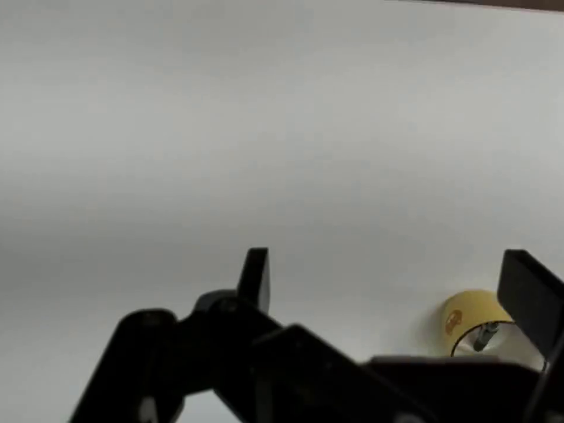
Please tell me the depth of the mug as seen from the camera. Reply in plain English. Relative to the camera, the mug sits at a depth of 46.2 centimeters.
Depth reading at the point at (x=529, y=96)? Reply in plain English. The z-distance from the camera to the point at (x=529, y=96) is 43.1 centimeters.
